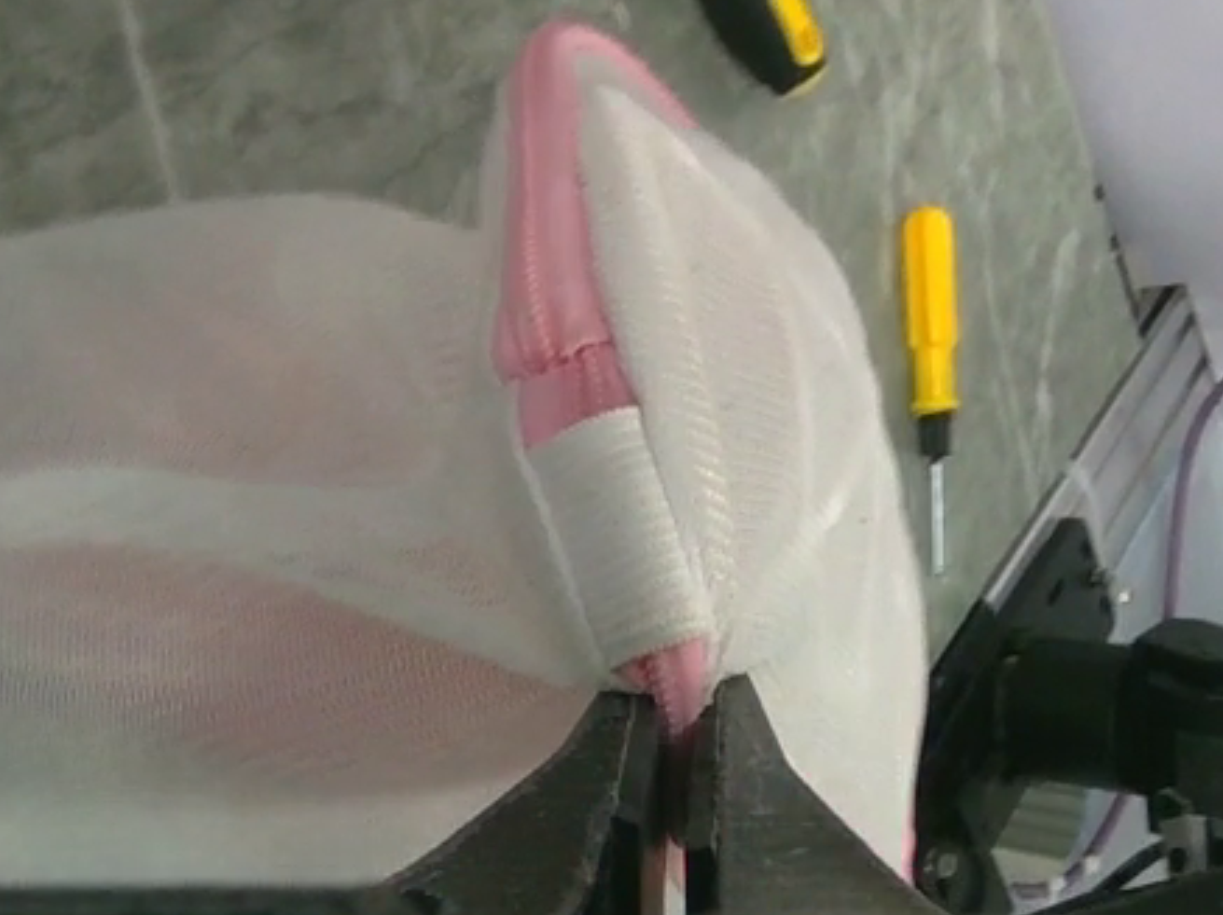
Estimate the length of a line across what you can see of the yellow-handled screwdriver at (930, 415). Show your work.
Actual span ≈ 14.6 cm
Opposite edges: (930, 208), (930, 572)
Apparent span = 572 − 208 = 364 px
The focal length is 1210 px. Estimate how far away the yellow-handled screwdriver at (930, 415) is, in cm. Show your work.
Depth = focal length × actual span ÷ apparent span = 1210 × 14.6 ÷ 364 = 48.5 cm
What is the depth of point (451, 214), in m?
0.331
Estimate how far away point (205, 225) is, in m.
0.274
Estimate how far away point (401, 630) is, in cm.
16.1
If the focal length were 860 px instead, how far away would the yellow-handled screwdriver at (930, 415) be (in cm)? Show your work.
Depth = focal length × actual span ÷ apparent span = 860 × 14.6 ÷ 364 = 34.5 cm
